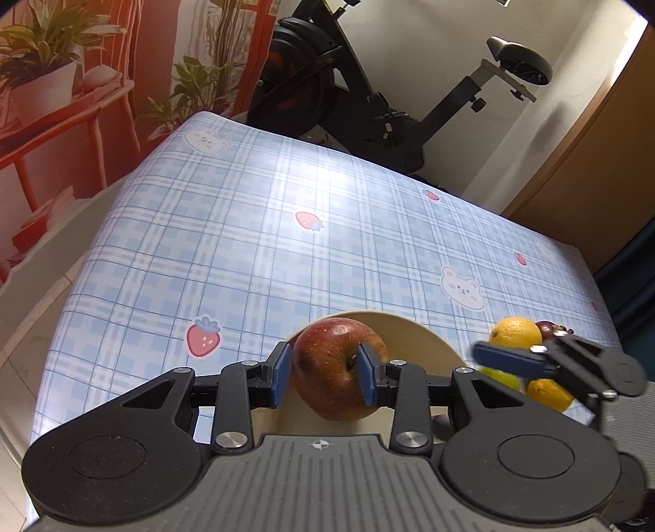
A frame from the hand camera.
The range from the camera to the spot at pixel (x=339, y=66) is 84.0 cm.
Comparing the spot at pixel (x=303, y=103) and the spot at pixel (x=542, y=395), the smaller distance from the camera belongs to the spot at pixel (x=542, y=395).
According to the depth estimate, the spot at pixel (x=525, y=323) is 25.9 cm from the camera.
